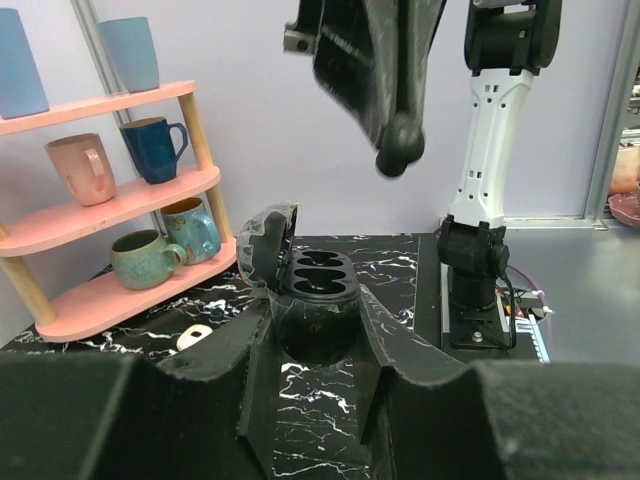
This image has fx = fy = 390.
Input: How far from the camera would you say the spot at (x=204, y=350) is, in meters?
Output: ~0.083 m.
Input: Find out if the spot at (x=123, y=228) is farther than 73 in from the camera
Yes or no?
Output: No.
